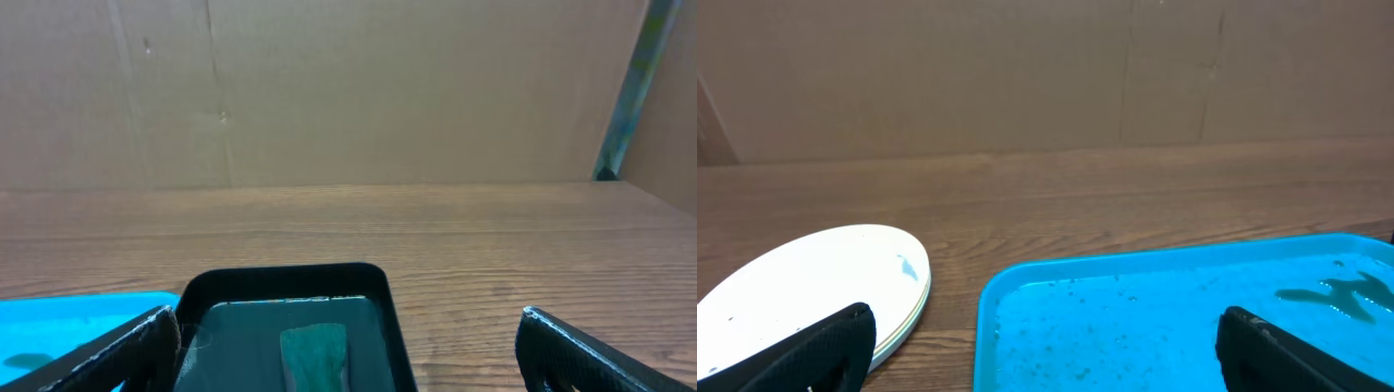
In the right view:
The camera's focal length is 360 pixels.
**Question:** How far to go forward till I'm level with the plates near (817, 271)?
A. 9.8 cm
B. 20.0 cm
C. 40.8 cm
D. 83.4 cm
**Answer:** B.

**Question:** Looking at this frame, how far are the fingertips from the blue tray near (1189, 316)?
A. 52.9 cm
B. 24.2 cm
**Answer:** B.

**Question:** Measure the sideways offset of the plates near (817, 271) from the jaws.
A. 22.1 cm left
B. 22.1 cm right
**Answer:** A.

